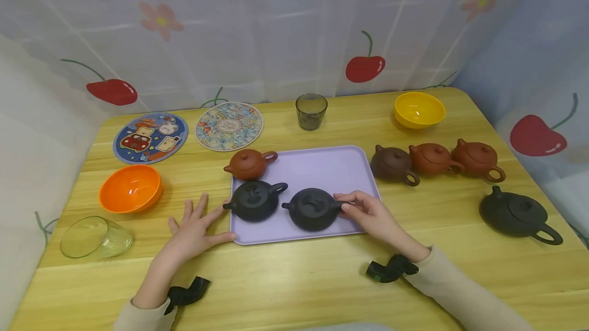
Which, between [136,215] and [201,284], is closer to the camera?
[201,284]

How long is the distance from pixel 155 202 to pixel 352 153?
439mm

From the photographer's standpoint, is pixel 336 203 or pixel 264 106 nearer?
pixel 336 203

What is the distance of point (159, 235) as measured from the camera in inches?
17.06

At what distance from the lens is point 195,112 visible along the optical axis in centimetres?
60.5

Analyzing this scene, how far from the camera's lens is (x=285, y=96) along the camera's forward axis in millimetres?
623

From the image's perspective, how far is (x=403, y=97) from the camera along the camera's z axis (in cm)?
51.3

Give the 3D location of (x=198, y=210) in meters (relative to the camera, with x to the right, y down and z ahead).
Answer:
(-0.184, 0.097, 0.431)

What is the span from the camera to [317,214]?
0.390 m

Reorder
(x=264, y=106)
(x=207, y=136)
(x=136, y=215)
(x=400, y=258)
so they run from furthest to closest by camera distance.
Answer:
(x=264, y=106) → (x=207, y=136) → (x=136, y=215) → (x=400, y=258)

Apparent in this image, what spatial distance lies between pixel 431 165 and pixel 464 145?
88 mm

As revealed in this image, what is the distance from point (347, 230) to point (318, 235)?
56 mm

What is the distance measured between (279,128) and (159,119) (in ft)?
1.070

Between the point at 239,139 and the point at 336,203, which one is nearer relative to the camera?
the point at 336,203

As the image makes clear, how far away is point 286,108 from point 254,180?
0.262 m

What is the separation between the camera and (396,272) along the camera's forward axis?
34.7 cm

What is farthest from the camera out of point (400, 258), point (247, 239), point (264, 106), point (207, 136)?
point (264, 106)

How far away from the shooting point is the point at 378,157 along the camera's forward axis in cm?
45.6

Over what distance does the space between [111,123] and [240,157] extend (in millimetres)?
421

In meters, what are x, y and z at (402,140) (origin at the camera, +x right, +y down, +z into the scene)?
(0.264, -0.065, 0.525)

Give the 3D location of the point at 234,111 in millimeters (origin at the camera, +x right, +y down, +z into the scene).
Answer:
(-159, -164, 596)

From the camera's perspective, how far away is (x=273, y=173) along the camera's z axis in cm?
49.4

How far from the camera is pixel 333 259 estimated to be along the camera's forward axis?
394 mm
